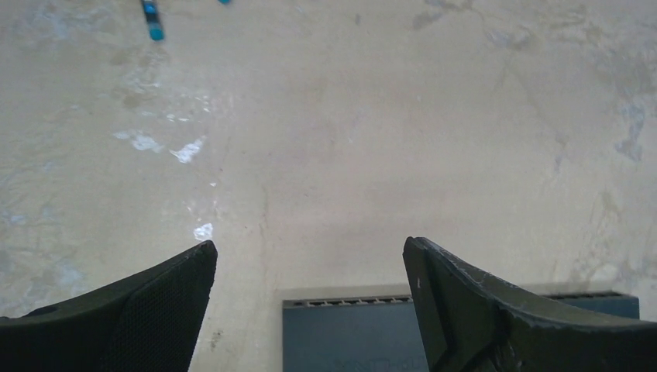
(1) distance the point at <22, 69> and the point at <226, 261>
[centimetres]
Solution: Best guess: 22.6 cm.
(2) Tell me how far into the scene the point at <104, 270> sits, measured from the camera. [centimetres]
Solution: It's about 26.6 cm away.
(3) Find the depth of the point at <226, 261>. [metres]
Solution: Approximately 0.278 m.
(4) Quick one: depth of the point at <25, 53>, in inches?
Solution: Approximately 10.5 in.
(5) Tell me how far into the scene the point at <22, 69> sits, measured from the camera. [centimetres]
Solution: About 26.7 cm.
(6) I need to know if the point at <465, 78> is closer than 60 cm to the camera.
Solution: Yes.
